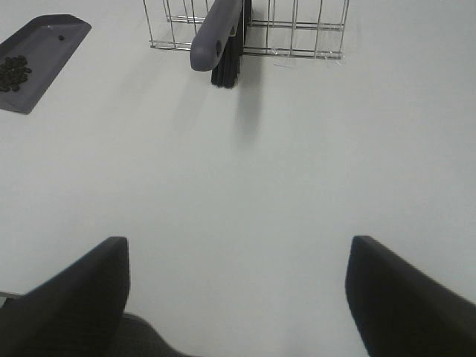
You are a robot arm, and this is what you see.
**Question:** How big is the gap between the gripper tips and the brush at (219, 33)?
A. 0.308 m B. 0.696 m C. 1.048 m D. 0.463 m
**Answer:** A. 0.308 m

